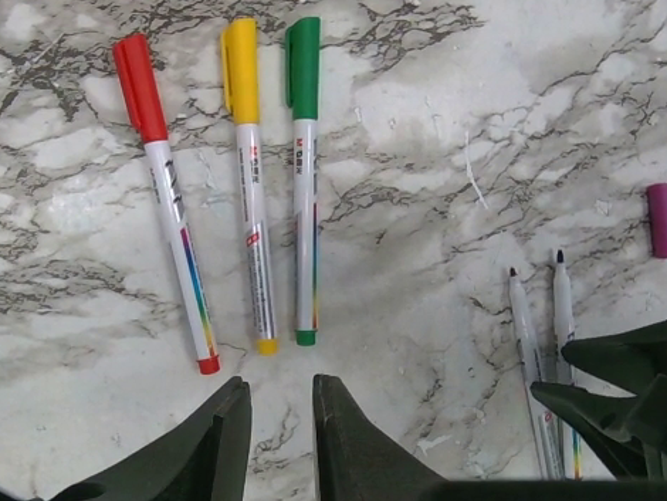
Q1. If the white pen located at (527, 347) moves right, does it get farther from the gripper?
a. No
b. Yes
A1. b

Q2. In terms of the image's left and right, which way does the white pen located at (527, 347) go to reach the green-ended pen located at (304, 37)?
a. left
b. right
A2. a

Q3. Is the white pen located at (527, 347) located up or down from the green-ended pen located at (304, 37), as seen in the picture?
a. up
b. down
A3. b

